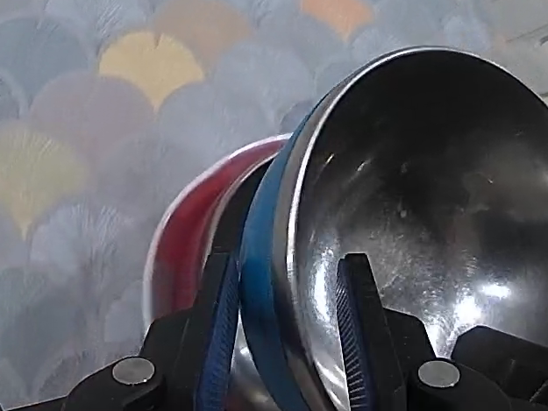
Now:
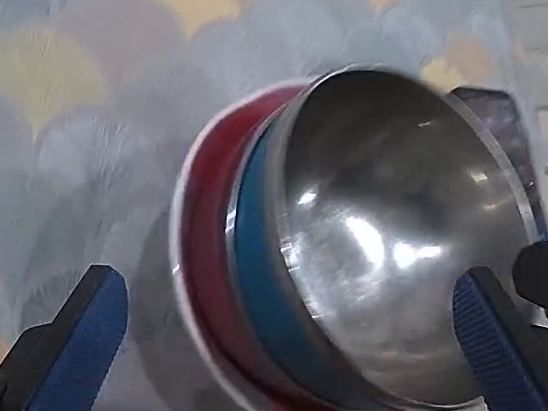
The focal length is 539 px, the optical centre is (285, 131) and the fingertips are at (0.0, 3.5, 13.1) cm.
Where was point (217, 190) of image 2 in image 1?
[192, 260]
